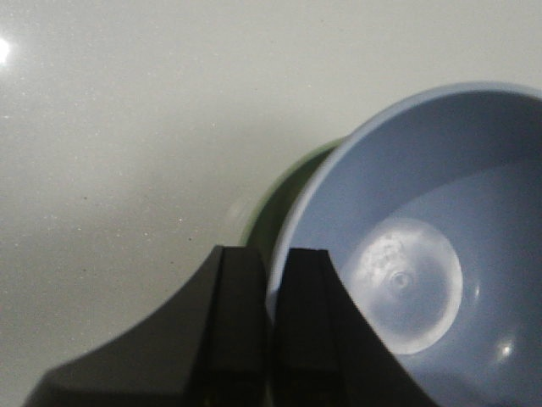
Q1. For this image, is the point at 143,134 less than 50 cm away from the camera? True or false?
A1. true

Q2. How far off is the point at 321,366 from whoever took this picture? Reply in plain English.
A2. Looking through the camera, the point at 321,366 is about 7.2 cm away.

Q3. Figure out the depth difference between the point at 279,25 and the closer point at 54,281
Reply in plain English.
A3. How much farther the point at 279,25 is than the point at 54,281 from the camera: 3.4 cm.

Q4. Can you tell how far the point at 469,132 is from the camera? Reply in plain English.
A4. As far as I can tell, the point at 469,132 is 14.1 cm from the camera.

Q5. i need the depth for the point at 417,289
Reply in plain English.
A5. The distance between the lens and the point at 417,289 is 16.9 cm.

Q6. What's the z-distance of the point at 27,297 from the camera? Reply in plain English.
A6. The depth at the point at 27,297 is 19.3 cm.

